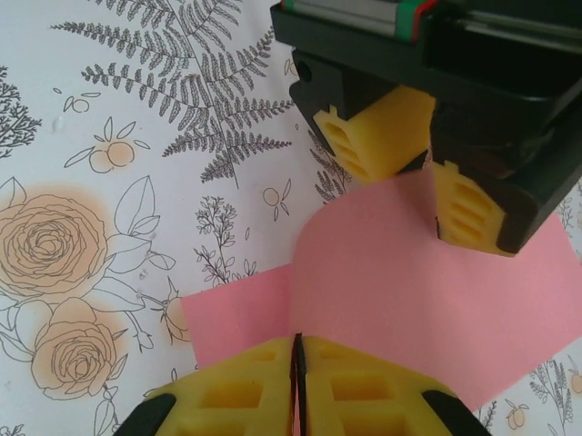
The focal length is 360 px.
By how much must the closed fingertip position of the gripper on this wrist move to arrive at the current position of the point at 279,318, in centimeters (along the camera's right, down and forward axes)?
(-0.7, 0.9, 6.4)

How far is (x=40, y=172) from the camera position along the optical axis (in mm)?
133

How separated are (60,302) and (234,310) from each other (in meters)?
0.064

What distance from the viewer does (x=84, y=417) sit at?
12.3cm

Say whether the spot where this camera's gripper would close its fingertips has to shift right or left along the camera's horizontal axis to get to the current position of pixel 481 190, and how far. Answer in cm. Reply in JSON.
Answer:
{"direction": "right", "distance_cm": 4.2}

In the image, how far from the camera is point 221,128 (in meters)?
0.165

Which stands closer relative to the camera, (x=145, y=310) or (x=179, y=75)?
(x=145, y=310)

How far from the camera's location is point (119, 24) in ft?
0.512

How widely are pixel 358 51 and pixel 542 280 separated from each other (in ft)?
0.535

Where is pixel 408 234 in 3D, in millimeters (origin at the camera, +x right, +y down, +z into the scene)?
(48, 7, 147)

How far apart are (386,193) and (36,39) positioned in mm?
154

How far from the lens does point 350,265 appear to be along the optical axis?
0.444 ft

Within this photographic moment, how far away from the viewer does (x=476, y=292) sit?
0.158 meters

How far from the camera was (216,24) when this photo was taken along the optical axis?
0.576 feet

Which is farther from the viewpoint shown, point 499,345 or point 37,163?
point 499,345

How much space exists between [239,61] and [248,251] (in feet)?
0.311

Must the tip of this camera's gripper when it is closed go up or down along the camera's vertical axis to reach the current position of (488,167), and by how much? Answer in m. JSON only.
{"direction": "up", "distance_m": 0.046}

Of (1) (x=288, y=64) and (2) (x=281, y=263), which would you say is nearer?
(2) (x=281, y=263)

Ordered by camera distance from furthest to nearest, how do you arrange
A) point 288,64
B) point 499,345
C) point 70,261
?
point 288,64 > point 499,345 > point 70,261

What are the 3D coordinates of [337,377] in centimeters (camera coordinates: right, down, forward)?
(0.9, 3.2, 7.0)

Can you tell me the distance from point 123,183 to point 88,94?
0.040m

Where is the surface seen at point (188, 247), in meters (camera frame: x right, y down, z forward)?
(-0.044, 0.012, 0.149)

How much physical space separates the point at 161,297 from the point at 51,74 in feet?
0.327

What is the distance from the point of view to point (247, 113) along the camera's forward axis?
0.565 feet

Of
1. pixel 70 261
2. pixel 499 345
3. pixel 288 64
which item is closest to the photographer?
pixel 70 261

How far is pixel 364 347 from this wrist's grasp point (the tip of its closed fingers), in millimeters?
48

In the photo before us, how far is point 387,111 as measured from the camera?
11.5 centimetres
